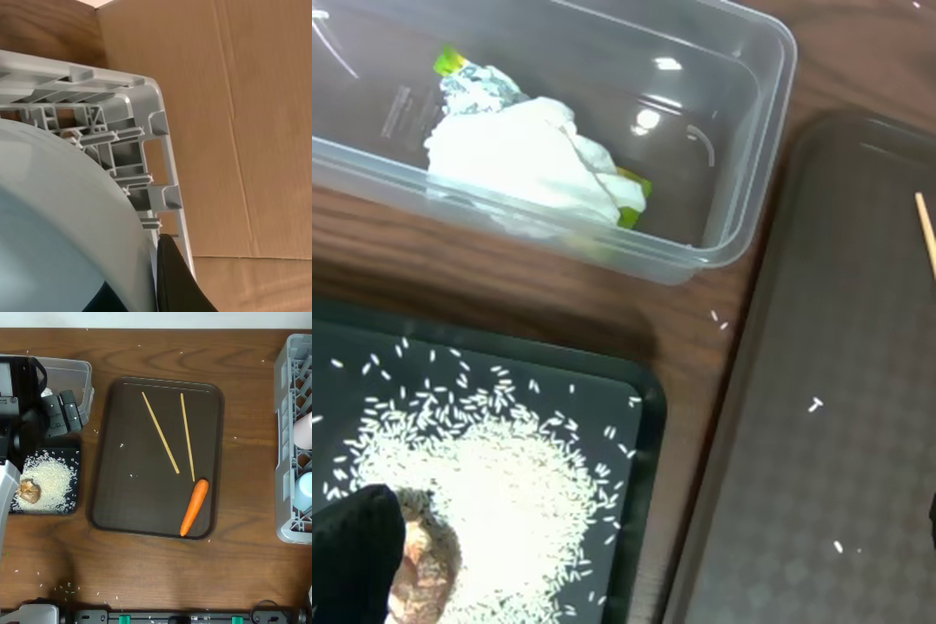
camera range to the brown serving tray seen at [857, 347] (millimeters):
354
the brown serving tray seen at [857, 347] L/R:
right
